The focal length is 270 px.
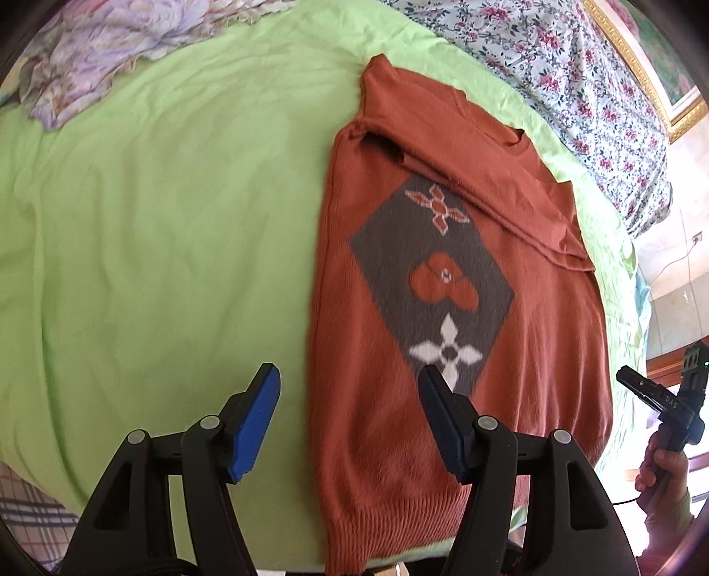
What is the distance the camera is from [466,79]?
342mm

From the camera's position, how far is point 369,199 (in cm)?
19.9

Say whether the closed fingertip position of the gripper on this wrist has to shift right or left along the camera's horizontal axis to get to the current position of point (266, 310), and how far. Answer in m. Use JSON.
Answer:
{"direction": "left", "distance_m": 0.046}

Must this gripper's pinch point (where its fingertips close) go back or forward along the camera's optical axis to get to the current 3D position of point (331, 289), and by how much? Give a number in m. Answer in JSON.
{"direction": "forward", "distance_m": 0.032}

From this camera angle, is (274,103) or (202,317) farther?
(274,103)

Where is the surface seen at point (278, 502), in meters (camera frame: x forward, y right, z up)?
(0.115, -0.039, -0.115)

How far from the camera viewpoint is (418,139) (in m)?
0.23

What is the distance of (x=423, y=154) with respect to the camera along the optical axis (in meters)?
0.22

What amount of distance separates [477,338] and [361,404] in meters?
0.11

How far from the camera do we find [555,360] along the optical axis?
24.8 centimetres

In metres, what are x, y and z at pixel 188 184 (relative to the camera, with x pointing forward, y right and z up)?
(0.150, -0.108, 0.075)

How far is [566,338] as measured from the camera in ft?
0.87

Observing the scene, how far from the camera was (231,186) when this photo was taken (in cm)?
16.2

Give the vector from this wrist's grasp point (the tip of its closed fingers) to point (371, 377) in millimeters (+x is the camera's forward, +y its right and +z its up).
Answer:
(24, 13, -14)

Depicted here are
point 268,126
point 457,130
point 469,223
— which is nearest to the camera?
point 268,126

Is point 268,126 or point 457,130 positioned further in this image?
point 457,130

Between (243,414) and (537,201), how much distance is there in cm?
45.3

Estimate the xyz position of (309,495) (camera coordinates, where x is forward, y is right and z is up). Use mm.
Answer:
(123, -22, -113)

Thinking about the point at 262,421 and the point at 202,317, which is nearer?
the point at 262,421

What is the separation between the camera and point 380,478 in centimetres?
13.4

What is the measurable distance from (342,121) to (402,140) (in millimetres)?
61

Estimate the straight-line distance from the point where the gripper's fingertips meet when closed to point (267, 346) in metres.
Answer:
0.05

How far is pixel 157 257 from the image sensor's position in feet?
0.43

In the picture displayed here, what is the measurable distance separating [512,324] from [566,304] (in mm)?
170

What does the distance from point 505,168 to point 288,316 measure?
35.2cm

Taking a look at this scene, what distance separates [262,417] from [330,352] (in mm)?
64

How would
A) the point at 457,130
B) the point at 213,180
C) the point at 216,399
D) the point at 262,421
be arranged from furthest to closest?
1. the point at 457,130
2. the point at 213,180
3. the point at 216,399
4. the point at 262,421
